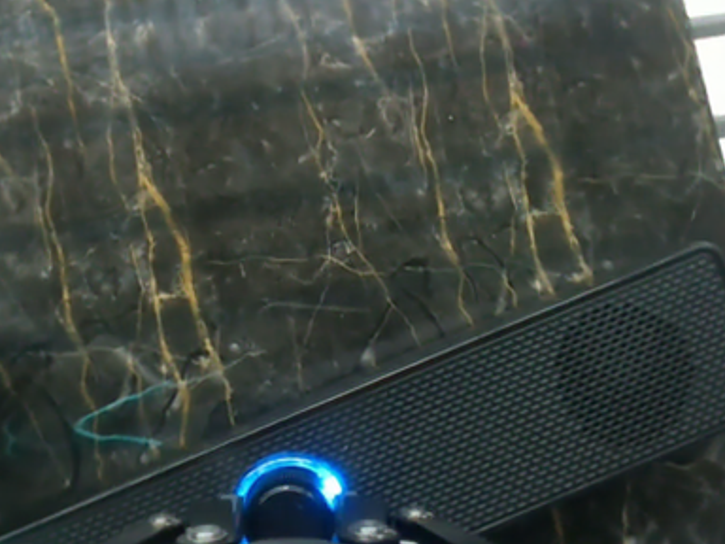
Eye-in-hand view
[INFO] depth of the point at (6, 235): 30.7 centimetres
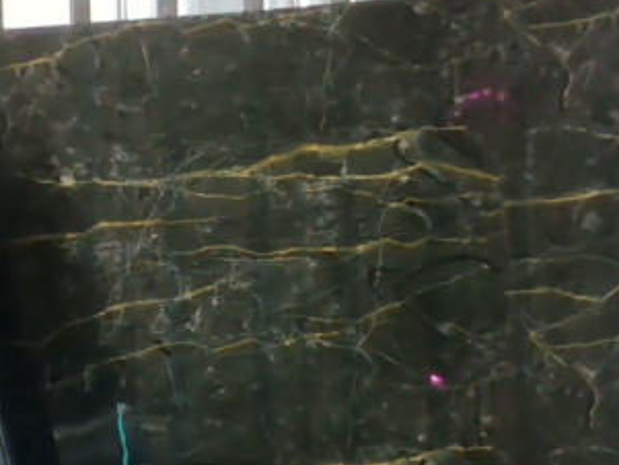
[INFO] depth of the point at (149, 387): 40.8 centimetres
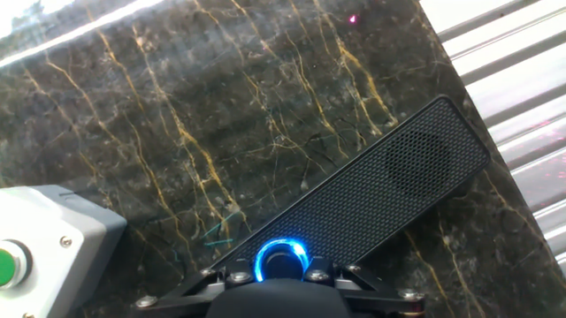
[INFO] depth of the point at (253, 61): 32.0 centimetres
